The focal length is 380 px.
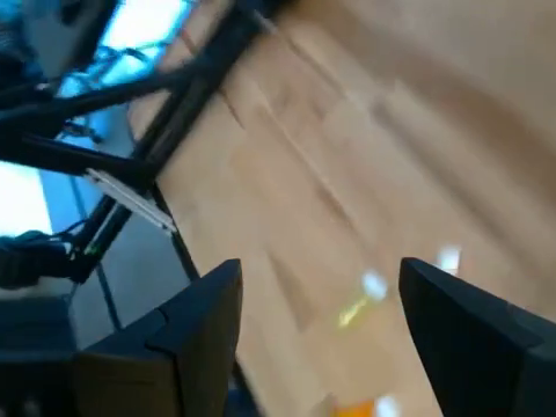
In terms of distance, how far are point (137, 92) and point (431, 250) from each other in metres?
0.41

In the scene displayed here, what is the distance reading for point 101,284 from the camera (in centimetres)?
215.9

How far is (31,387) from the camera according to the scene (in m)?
0.04

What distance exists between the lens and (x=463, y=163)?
1.087 ft

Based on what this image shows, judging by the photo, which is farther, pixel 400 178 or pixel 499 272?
pixel 400 178

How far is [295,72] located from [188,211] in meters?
0.26

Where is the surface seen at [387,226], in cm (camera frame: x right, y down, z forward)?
(10.9, 1.8, 36.8)

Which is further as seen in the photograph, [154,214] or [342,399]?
[154,214]

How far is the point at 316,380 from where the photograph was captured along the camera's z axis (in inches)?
15.47

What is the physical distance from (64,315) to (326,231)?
2.39m

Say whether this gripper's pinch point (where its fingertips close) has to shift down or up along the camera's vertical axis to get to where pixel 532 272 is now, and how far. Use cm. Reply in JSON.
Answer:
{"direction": "down", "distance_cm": 3.2}

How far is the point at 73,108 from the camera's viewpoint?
18.72 inches

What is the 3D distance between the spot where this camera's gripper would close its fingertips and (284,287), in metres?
0.34

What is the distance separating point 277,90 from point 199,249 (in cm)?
24.3

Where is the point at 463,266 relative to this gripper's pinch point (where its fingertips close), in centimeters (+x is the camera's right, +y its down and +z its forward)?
(14.8, 3.2, 21.1)

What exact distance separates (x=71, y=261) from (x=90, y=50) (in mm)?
433

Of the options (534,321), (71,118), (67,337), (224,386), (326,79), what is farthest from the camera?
(67,337)

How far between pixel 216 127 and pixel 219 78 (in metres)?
0.07

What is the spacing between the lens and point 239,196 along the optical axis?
50.2 centimetres

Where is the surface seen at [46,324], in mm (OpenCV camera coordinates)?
(-1339, 675, 2200)

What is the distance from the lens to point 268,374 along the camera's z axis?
1.421ft

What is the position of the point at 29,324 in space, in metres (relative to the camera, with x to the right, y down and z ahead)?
(-1.410, 0.661, 2.155)

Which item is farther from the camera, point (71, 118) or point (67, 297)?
point (67, 297)

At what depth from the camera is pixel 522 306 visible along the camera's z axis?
0.948 ft

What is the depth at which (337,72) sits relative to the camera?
430 millimetres

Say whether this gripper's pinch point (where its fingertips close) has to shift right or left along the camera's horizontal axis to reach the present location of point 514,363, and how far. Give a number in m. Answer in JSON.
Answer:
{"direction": "right", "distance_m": 0.024}

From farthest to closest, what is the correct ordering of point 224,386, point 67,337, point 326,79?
1. point 67,337
2. point 326,79
3. point 224,386
